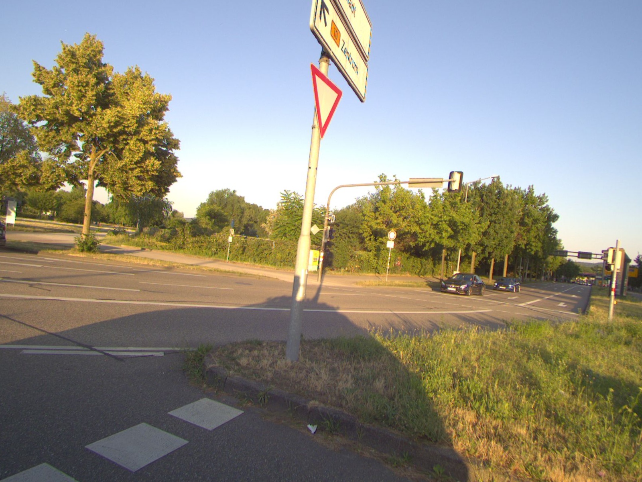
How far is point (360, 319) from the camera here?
10173 millimetres

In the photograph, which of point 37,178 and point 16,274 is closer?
point 16,274

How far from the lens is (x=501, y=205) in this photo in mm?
39771

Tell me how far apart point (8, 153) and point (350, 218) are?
2488 centimetres

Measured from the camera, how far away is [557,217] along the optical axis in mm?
54339

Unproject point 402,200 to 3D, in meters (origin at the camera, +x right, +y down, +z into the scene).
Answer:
(6.76, -3.22, 33.14)

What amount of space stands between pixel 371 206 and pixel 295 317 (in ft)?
89.8

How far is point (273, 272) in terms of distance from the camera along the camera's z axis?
24775mm

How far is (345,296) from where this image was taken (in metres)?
16.3

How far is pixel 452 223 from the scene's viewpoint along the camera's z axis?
3306 cm

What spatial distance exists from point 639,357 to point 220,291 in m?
10.7

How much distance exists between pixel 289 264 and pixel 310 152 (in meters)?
25.2

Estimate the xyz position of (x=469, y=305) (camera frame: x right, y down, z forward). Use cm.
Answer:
(696, 290, 1856)

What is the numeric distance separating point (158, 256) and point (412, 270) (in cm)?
2658

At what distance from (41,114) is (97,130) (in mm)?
2718

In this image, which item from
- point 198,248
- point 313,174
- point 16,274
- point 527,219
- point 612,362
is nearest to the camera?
point 313,174

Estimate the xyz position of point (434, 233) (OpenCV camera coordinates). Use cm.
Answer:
(953, -54, 3336)

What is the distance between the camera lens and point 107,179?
62.5 ft

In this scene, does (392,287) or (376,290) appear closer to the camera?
(376,290)

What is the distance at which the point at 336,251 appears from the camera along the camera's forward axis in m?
32.9

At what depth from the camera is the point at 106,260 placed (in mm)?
18065

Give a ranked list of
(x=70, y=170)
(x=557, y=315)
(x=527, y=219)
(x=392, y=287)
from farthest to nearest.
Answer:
(x=527, y=219), (x=392, y=287), (x=70, y=170), (x=557, y=315)

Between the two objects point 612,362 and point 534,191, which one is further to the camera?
point 534,191
